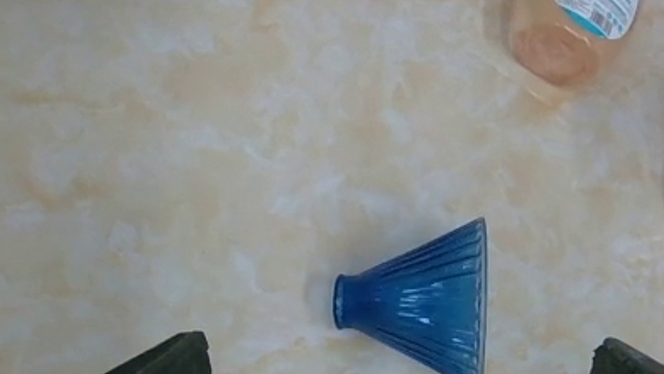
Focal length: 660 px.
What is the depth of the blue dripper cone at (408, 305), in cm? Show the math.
Actual size ~ 8.3 cm
Edges: (333, 305), (485, 305)
Size in the image = 485 - 333 = 152 px
Depth = focal length * actual size / size in the image = 660 * 8.3 / 152 = 36.0 cm
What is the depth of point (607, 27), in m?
0.431
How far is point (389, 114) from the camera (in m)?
0.424
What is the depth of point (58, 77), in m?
0.366
